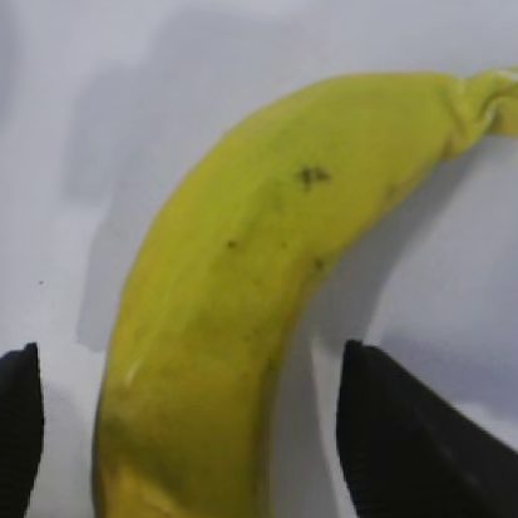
EE-frame delta to the banana seen at (261, 220)	right: 1 cm / up: 4 cm / back: 0 cm
